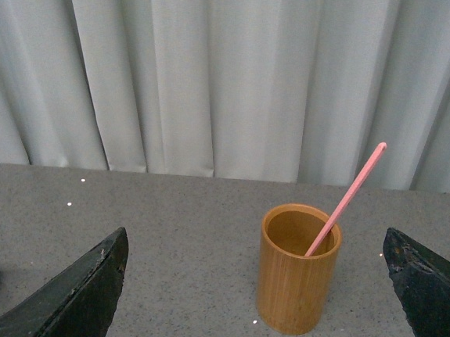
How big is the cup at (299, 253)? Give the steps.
True span ≈ 14.8 cm
Opposite edges: (294, 333), (303, 205)
Apparent span = √((303 − 294)² + (333 − 205)²) = 128 px
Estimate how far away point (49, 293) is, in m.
0.070
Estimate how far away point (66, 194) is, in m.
0.588
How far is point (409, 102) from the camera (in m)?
0.548
